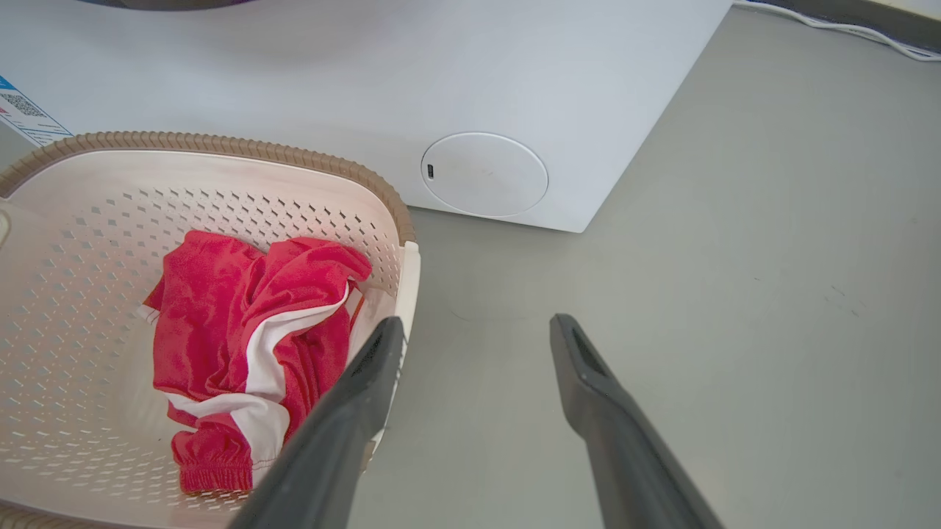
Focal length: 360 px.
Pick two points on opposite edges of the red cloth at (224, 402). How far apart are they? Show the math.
Real size ≈ 17.1 cm
Endpoints: (200, 490), (265, 255)
Size in the image = sqrt((265 - 200)^2 + (490 - 255)^2) = 244 px
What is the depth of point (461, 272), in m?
0.376
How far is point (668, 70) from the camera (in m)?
0.200
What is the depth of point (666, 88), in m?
0.210
